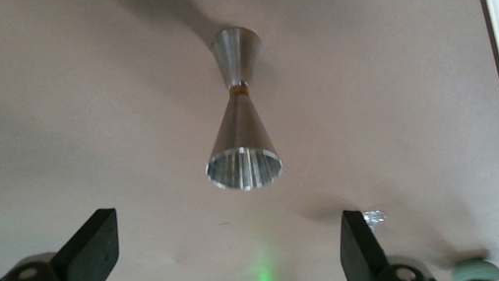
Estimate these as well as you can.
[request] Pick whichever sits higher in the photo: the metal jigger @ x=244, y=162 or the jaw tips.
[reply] the metal jigger @ x=244, y=162
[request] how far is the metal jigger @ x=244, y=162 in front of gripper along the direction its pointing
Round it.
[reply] 0.08 m
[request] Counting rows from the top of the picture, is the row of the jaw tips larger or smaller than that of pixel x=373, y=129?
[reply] larger
